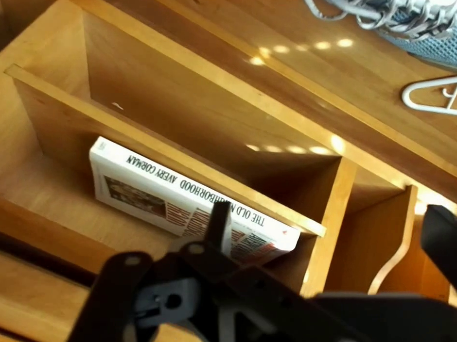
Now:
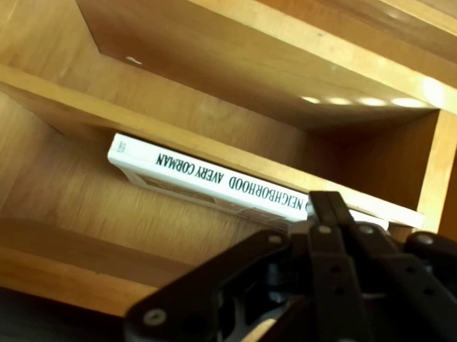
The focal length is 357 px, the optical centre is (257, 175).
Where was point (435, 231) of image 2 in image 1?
[334, 240]
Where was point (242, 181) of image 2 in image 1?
[191, 184]
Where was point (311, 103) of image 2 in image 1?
[253, 151]
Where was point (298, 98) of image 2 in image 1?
[244, 146]
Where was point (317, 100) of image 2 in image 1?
[257, 148]
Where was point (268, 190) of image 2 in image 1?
[209, 194]
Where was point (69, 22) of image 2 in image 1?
[76, 64]
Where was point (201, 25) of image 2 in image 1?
[176, 77]
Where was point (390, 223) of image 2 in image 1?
[302, 233]
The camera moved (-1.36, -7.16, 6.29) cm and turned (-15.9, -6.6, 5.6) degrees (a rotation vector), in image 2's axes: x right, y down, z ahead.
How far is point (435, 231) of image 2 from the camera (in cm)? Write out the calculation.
Match in image 1: (334, 240)
Lens distortion: small
With the camera's turn undone = (334, 240) rotated by (15.9, 6.6, -5.6) degrees = (379, 131)
Shift in y = 131 - 231 = -100 px
Pixels from centre = 131 - 175 = -44 px
Depth = (focal length · move down - pixels from centre · move ahead) / shift = (357 · (-7.16) - (-44) · 6.29) / (-100) = (-2556.12 - (-276.76)) / (-100) = -2279.36 / (-100) = 22.8 cm
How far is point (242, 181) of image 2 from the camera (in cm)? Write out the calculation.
Match in image 1: (191, 184)
Lens distortion: small
With the camera's turn undone = (191, 184) rotated by (15.9, 6.6, -5.6) degrees = (228, 88)
Shift in y = 88 - 181 = -93 px
Pixels from centre = 88 - 175 = -87 px
Depth = (focal length · move down - pixels from centre · move ahead) / shift = (357 · (-7.16) - (-87) · 6.29) / (-93) = (-2556.12 - (-547.23)) / (-93) = -2008.89 / (-93) = 21.6 cm
